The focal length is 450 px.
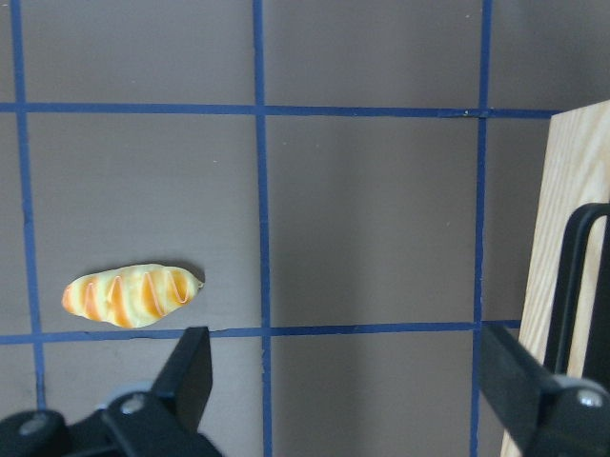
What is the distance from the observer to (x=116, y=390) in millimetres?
481

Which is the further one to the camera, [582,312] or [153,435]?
[582,312]

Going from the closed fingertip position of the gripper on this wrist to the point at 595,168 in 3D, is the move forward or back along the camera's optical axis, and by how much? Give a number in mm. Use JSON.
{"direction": "forward", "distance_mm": 126}

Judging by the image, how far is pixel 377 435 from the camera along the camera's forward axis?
510 mm

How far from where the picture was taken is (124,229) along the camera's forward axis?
466mm

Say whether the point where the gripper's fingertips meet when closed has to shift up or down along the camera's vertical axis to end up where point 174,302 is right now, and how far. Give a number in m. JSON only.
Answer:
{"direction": "down", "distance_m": 0.037}

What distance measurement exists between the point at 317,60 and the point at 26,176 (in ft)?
1.058

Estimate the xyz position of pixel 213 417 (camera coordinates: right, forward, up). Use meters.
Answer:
(-0.110, 0.492, -0.211)

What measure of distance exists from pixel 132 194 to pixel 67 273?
107 millimetres

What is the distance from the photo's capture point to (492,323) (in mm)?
509

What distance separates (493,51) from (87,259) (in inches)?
19.12

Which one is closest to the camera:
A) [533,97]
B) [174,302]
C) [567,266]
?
[567,266]

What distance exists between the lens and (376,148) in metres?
0.480

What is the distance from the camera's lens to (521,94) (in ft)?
1.600

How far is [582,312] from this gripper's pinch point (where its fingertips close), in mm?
217

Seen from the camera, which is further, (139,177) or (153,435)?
(139,177)

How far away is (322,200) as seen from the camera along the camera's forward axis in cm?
48.0

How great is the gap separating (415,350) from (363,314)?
73 millimetres

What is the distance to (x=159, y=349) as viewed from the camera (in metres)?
0.480

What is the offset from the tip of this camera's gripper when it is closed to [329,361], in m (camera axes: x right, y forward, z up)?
(0.007, 0.338, -0.111)

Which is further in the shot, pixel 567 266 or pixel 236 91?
pixel 236 91

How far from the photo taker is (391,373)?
504 mm

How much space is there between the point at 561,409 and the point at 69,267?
48.0 cm

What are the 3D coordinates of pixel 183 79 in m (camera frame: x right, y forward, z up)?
(-0.133, 0.458, 0.152)

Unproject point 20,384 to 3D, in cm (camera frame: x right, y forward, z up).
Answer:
(-31.1, 47.2, -16.7)

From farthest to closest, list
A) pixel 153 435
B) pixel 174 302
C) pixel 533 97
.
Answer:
pixel 533 97 → pixel 174 302 → pixel 153 435

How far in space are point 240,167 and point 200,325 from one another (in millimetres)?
176
